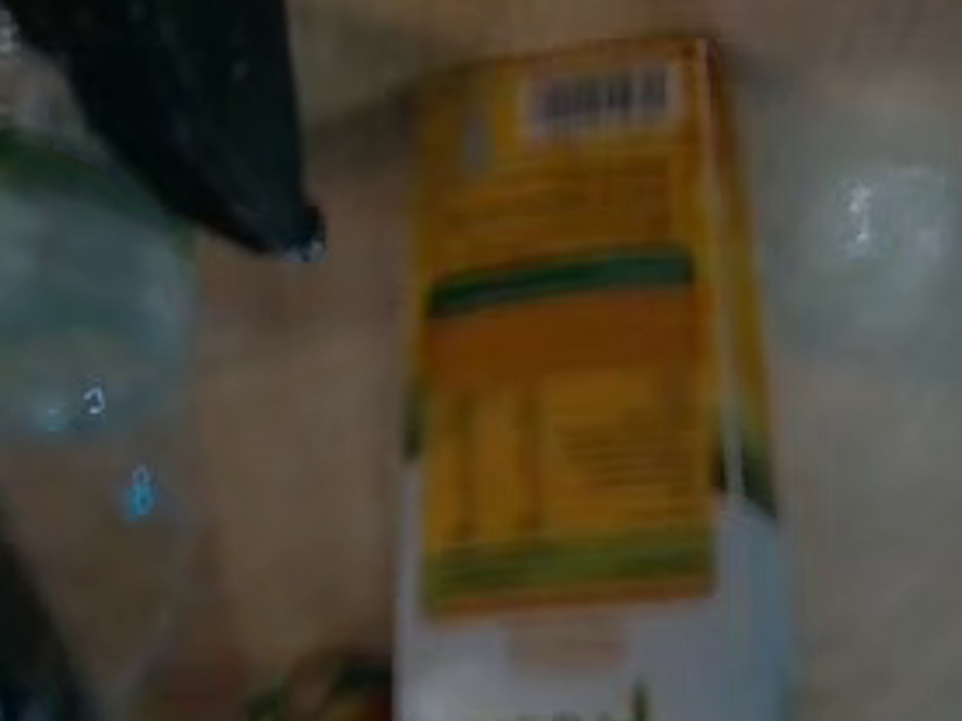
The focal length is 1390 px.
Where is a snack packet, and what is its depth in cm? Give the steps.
Position in the image: (589, 551)
Edge pixels: (400, 624), (788, 624)
Apparent size = 788 − 400 = 388 px
Actual size ≈ 7.3 cm
Depth = focal length × actual size / apparent size = 1390 × 7.3 / 388 = 26.2 cm
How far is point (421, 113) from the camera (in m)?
0.31
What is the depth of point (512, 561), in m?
0.26
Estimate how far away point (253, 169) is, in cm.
9.9
